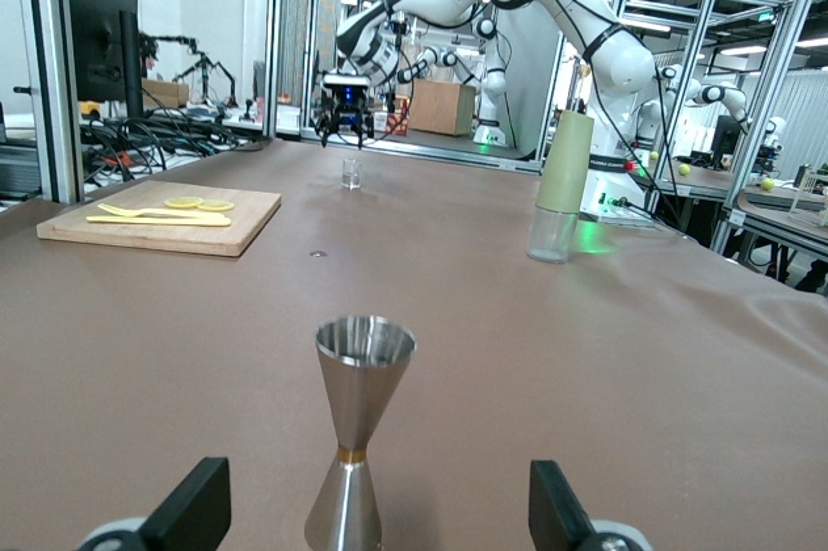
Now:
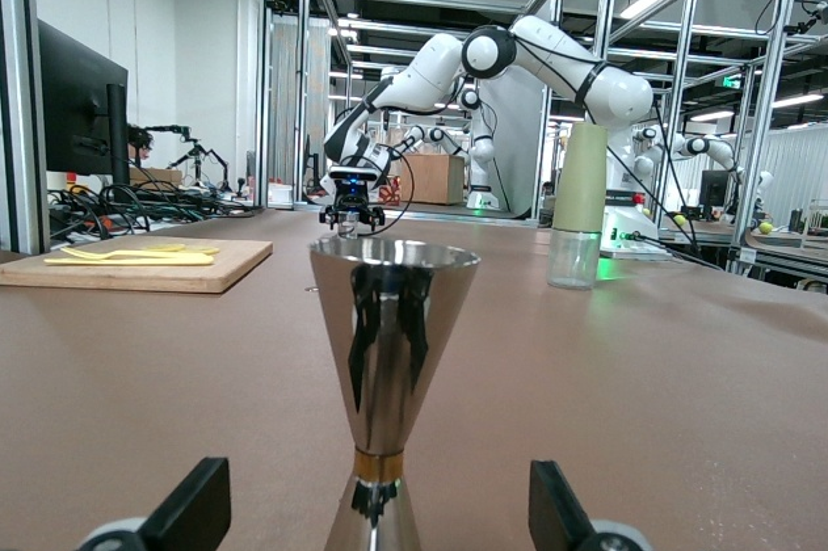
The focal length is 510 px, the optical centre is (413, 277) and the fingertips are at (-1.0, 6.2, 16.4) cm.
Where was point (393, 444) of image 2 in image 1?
[361, 441]
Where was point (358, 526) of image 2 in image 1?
[335, 498]
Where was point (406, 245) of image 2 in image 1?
[375, 326]
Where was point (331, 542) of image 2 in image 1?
[319, 502]
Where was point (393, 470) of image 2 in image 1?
[360, 458]
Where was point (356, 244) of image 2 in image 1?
[343, 329]
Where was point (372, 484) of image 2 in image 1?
[346, 466]
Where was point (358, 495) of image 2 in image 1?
[338, 472]
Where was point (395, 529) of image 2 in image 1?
[360, 500]
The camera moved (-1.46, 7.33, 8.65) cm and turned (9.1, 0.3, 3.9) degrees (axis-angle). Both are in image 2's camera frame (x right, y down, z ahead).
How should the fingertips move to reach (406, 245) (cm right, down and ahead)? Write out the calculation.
In image 1: (375, 326)
Lens distortion: small
With the camera's turn undone = (375, 326) rotated by (-9.1, -0.3, -3.9) degrees = (378, 412)
Shift in y = 412 - 245 = 167 px
Pixels from centre = 412 - 277 = 135 px
Depth = (focal length · move down - pixels from centre · move ahead) / shift = (510 · 7.33 - 135 · 8.65) / 167 = (3738.3 - 1167.75) / 167 = 2570.55 / 167 = 15.4 cm
Right of the camera = (x - centre x) · depth / focal length = (406 - 413) · 15.4 / 510 = -0.2 cm
Down from the camera = (y - centre y) · depth / focal length = (245 - 277) · 15.4 / 510 = -1.0 cm
Offset = (right, down, depth) - fingertips = (-0.2, -1.0, 15.4) - (-1.0, 6.2, 16.4) = (0.8, -7.2, -1.0) cm
Is that point where the fingertips would close? no
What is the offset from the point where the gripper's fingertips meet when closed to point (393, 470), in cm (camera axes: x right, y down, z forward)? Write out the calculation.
In image 1: (360, 458)
Lens distortion: small
With the camera's turn undone = (360, 458) rotated by (-9.1, -0.3, -3.9) degrees = (370, 559)
Shift in y = 559 - 470 = 89 px
Pixels from centre = 559 - 277 = 282 px
Depth = (focal length · move down - pixels from centre · move ahead) / shift = (510 · 7.33 - 282 · 8.65) / 89 = (3738.3 - 2439.3) / 89 = 1299 / 89 = 14.6 cm
Right of the camera = (x - centre x) · depth / focal length = (393 - 413) · 14.6 / 510 = -0.6 cm
Down from the camera = (y - centre y) · depth / focal length = (470 - 277) · 14.6 / 510 = 5.5 cm
Offset = (right, down, depth) - fingertips = (-0.6, 5.5, 14.6) - (-1.0, 6.2, 16.4) = (0.4, -0.7, -1.8) cm
Is that point where the fingertips would close? yes
